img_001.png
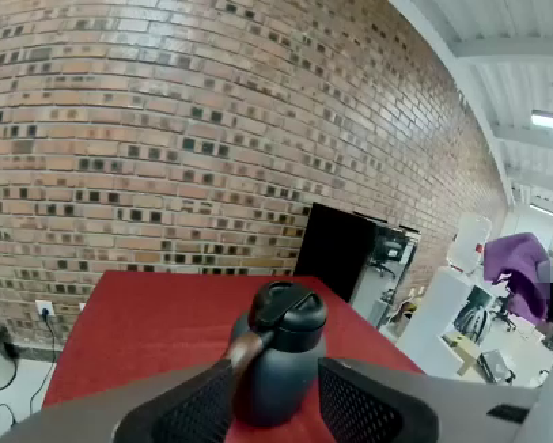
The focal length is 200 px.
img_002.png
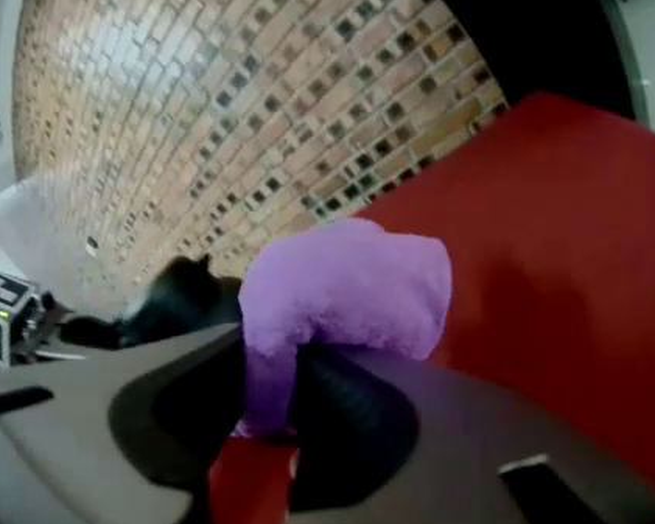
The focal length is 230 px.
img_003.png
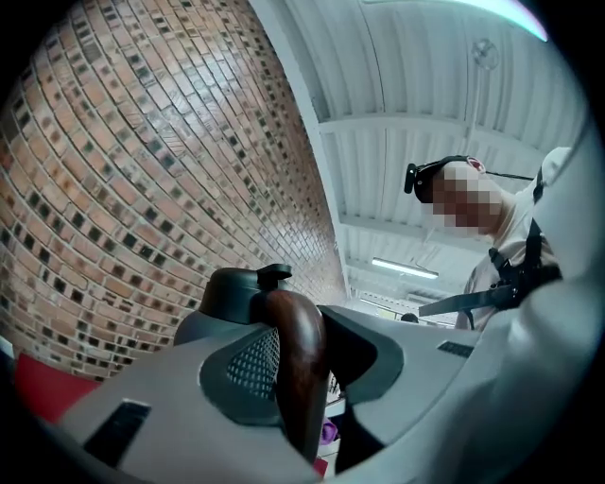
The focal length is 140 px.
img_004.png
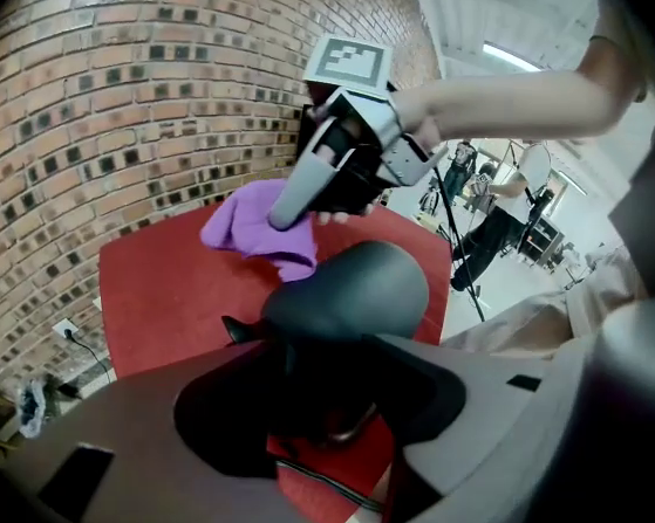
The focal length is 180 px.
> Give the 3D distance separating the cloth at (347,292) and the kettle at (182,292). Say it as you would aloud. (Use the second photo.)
fourteen centimetres
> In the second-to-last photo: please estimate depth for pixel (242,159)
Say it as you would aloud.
sixty-six centimetres
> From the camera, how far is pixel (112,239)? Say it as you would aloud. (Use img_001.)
seventy centimetres
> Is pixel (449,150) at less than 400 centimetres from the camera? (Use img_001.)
yes
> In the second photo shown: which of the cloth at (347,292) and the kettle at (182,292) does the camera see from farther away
the kettle
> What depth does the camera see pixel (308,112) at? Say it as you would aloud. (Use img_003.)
one hundred two centimetres
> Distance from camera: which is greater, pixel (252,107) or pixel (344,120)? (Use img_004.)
pixel (252,107)
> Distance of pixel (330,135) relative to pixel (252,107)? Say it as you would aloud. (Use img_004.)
sixty-seven centimetres
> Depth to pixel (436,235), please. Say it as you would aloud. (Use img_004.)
fifty-eight centimetres
